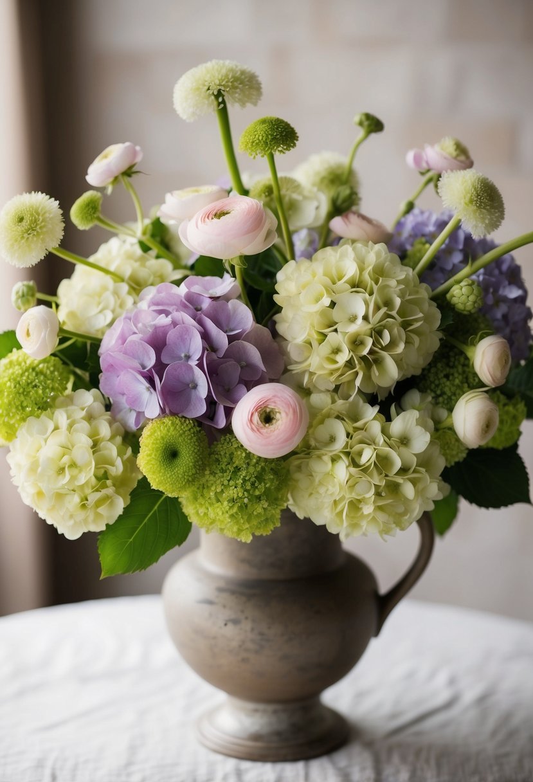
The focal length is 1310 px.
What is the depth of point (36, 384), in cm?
101.9
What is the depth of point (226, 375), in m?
0.984
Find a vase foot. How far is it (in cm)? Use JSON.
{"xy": [272, 730], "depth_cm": 114.1}
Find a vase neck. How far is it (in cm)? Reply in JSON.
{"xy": [275, 551], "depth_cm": 110.1}
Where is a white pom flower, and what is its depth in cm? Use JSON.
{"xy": [74, 465], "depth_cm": 99.3}
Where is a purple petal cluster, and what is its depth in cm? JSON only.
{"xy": [185, 354], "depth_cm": 98.0}
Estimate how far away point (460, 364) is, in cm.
103.1
